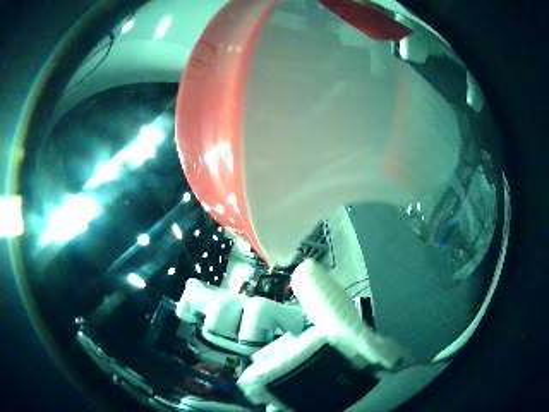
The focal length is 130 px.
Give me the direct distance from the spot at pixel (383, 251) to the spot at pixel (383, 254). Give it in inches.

0.3

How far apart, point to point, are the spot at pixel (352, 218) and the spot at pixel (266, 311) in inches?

14.5

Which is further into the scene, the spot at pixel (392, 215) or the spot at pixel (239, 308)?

spot at pixel (239, 308)

